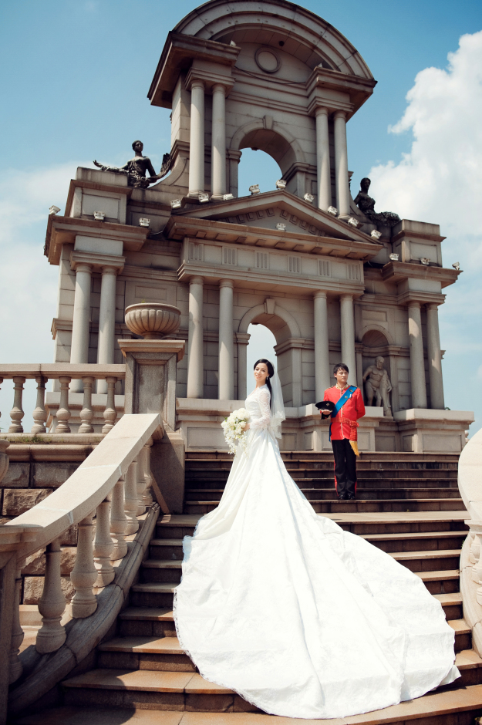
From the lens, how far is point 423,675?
13.1ft

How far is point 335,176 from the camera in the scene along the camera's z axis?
742 inches

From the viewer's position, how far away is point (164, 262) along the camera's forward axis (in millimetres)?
15974

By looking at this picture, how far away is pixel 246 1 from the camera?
17.8m

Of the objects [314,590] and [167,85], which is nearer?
[314,590]

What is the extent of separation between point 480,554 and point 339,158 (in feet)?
51.7

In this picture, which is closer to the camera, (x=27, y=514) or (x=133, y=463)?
(x=27, y=514)

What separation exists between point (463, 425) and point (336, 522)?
11.8m

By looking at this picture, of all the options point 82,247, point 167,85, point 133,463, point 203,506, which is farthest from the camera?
point 167,85

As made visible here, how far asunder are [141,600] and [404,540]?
297cm

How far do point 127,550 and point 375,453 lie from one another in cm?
838

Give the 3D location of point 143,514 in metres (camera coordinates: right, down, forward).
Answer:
(-1.04, 1.63, 6.07)

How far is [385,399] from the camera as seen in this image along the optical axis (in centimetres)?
1732

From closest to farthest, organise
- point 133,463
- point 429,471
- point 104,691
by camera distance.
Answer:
point 104,691 → point 133,463 → point 429,471

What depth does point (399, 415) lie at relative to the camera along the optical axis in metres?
17.0

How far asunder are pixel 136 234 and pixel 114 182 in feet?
5.35

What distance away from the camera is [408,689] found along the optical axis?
388cm

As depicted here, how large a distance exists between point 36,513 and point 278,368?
1395 cm

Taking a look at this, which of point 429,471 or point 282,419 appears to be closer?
point 282,419

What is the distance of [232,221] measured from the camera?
15.9 metres

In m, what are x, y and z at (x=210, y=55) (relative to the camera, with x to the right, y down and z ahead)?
(-0.90, -9.02, 16.79)

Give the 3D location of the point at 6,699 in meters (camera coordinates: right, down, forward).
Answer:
(-1.41, 2.03, 3.41)

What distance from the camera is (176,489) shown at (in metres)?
6.90
